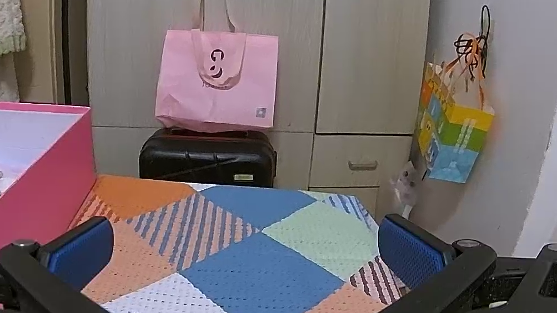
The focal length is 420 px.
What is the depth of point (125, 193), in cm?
54.0
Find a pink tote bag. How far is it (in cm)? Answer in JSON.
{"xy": [218, 80], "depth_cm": 109.9}
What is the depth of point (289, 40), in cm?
119.3
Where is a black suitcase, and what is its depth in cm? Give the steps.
Position in the image: (207, 161)
Edges: (140, 152), (276, 160)
Size in the image = sqrt((276 - 140)^2 + (160 - 152)^2) = 136 px
Physical size ≈ 35.8 cm
Distance = focal length * physical size / size in the image = 420 * 35.8 / 136 = 110.6 cm
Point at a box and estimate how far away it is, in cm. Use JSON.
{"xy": [40, 186], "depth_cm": 36.5}
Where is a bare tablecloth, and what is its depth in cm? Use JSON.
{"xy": [251, 258], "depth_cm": 42.1}
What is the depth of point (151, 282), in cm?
37.3
